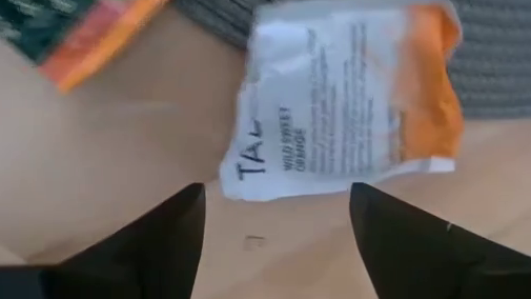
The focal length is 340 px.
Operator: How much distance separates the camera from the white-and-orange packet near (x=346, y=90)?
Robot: ~10.4 cm.
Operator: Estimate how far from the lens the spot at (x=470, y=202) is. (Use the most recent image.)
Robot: ~14.6 cm.
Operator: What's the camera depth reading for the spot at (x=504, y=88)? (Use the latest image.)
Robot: ~12.1 cm.
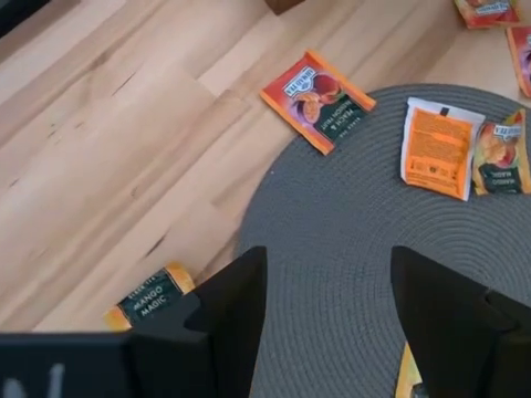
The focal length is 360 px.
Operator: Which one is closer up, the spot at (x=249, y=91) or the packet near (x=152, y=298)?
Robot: The packet near (x=152, y=298).
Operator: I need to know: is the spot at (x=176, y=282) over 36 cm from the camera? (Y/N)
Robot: N.
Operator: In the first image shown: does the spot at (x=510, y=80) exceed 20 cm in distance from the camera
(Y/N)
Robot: N.
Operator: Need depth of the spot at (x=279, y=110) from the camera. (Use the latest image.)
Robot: ~29.6 cm.
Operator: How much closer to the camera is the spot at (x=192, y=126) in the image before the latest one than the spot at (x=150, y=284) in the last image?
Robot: 15.2 cm.
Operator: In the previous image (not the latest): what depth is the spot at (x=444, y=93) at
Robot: ~10.9 cm.
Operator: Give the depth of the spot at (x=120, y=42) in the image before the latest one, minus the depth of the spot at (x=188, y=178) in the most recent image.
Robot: -19.2 cm.
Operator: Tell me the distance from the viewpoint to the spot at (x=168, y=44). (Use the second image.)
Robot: ~30.7 cm.
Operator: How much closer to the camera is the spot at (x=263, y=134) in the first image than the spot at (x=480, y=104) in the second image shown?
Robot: 20.1 cm.
